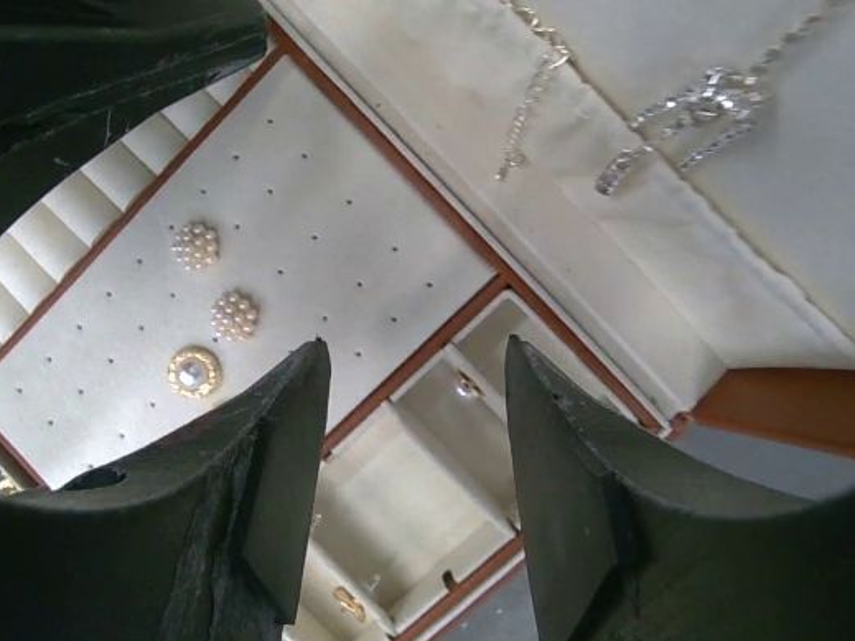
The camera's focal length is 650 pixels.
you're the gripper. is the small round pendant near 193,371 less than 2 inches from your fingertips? no
